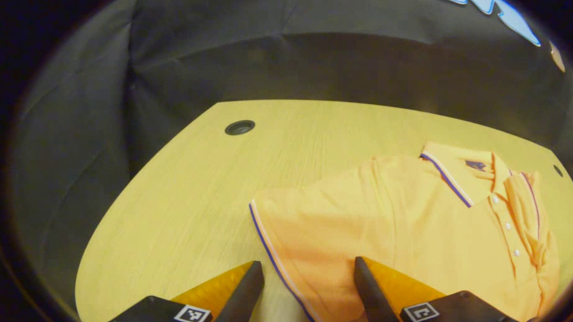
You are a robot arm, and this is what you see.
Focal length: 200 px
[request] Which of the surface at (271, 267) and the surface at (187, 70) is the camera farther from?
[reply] The surface at (187, 70)
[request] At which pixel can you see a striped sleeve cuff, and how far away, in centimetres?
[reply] (282, 269), 14 centimetres
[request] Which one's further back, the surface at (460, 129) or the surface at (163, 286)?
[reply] The surface at (460, 129)
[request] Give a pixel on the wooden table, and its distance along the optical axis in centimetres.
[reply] (190, 187), 24 centimetres
